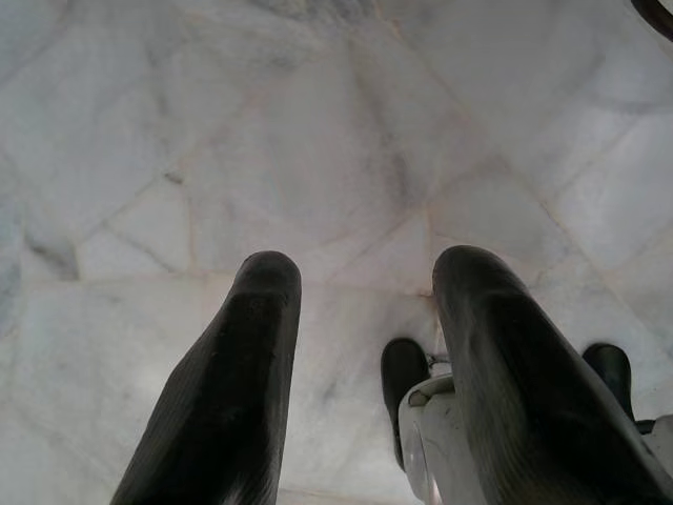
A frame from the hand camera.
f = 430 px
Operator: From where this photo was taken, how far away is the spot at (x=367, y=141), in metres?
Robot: 0.677m
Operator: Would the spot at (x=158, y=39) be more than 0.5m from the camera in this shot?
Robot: yes
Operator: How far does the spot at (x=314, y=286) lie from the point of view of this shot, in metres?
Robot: 0.670m
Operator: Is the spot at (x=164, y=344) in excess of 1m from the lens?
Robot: no
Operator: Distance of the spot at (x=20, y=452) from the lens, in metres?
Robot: 0.703m
